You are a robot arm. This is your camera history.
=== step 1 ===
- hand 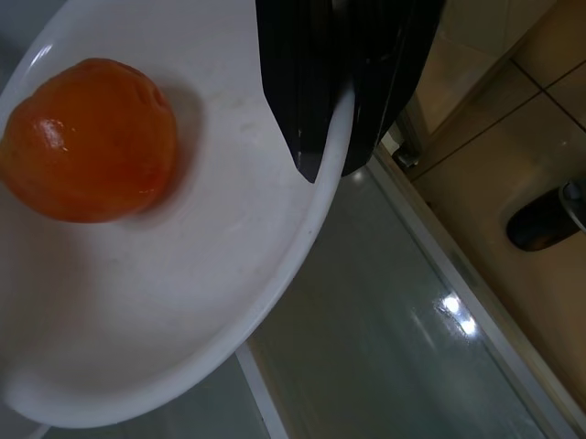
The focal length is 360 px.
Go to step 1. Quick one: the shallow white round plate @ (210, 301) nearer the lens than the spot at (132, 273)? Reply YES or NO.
YES.
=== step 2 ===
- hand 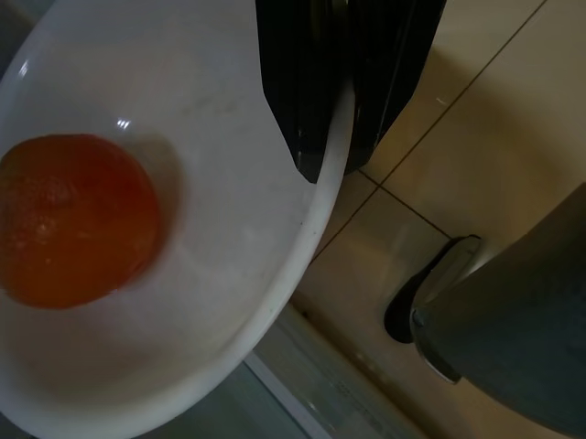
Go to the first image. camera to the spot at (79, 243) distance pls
15.8 centimeters.
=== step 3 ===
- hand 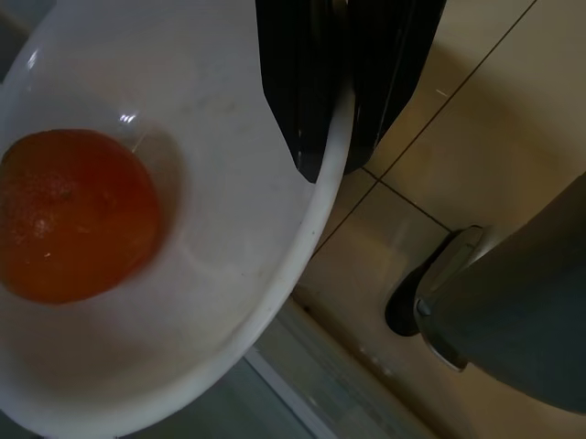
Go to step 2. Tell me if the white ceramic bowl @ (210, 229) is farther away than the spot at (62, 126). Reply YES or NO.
NO.
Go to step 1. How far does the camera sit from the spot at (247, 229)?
12.5 centimeters.
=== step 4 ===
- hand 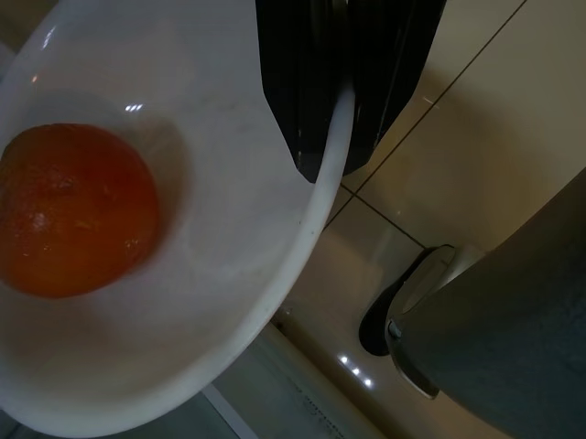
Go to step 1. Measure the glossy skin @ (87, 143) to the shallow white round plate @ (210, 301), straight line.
7.6 centimeters.
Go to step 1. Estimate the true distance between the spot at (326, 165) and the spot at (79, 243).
13.2 centimeters.
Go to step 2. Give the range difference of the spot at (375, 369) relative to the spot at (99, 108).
45.0 centimeters.
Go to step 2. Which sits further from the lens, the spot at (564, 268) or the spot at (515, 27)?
The spot at (515, 27).
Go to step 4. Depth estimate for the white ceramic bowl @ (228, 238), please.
13.2 centimeters.
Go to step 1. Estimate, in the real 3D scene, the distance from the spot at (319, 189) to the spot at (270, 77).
2.4 centimeters.
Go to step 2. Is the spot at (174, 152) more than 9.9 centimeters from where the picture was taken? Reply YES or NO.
YES.
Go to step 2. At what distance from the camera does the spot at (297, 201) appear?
11.5 centimeters.
